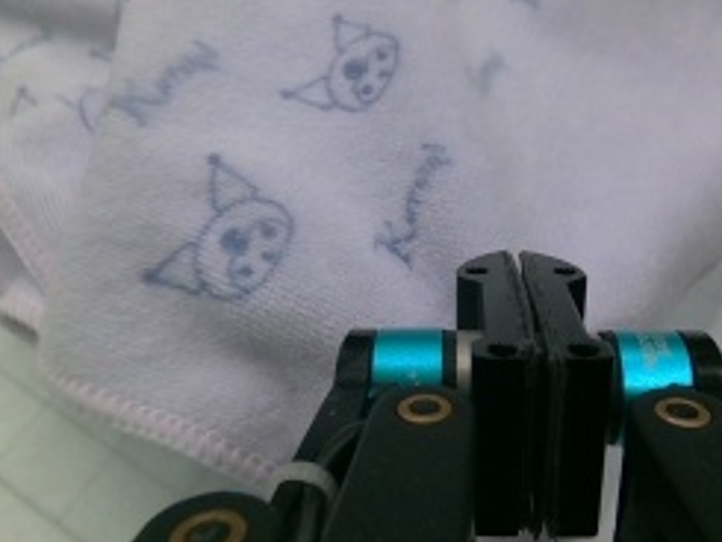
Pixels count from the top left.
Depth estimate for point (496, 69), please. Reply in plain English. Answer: Roughly 17.7 centimetres from the viewpoint.
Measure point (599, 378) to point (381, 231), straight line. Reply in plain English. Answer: Straight line: 7.5 centimetres.
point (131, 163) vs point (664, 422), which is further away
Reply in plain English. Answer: My answer is point (131, 163).
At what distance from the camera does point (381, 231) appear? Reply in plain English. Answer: I'd estimate 14.3 centimetres.
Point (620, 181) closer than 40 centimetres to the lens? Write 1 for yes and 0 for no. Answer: 1
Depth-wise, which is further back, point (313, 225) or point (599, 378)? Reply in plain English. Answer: Point (313, 225) sits farther back.
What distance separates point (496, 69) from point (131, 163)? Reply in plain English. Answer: About 9.9 centimetres.
